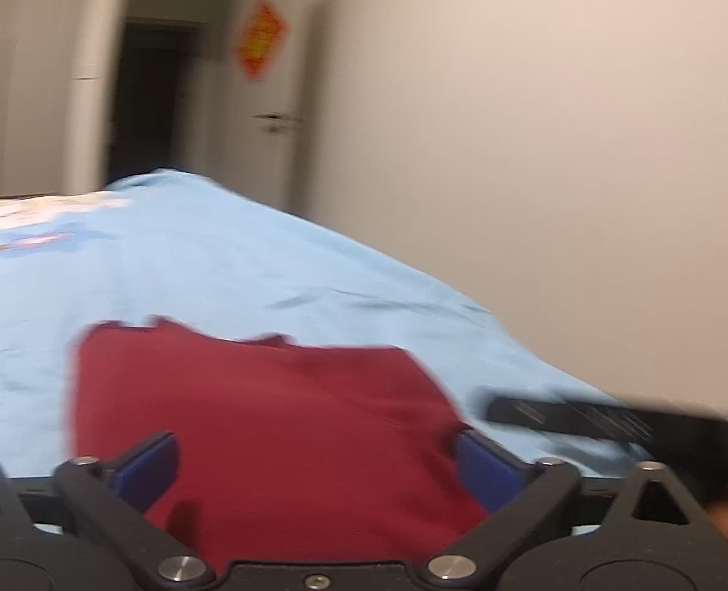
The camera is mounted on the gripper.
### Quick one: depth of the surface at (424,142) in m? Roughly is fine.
The depth is 1.99 meters.

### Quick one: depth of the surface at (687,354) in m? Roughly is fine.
The depth is 1.13 meters.

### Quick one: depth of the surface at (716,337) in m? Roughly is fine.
The depth is 1.04 meters.

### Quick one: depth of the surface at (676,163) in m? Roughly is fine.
The depth is 1.11 meters.

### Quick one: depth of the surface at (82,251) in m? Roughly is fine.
The depth is 0.62 meters.

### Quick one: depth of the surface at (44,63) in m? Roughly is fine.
The depth is 2.08 meters.

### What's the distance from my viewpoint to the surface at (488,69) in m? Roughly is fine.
It's about 1.65 meters away.

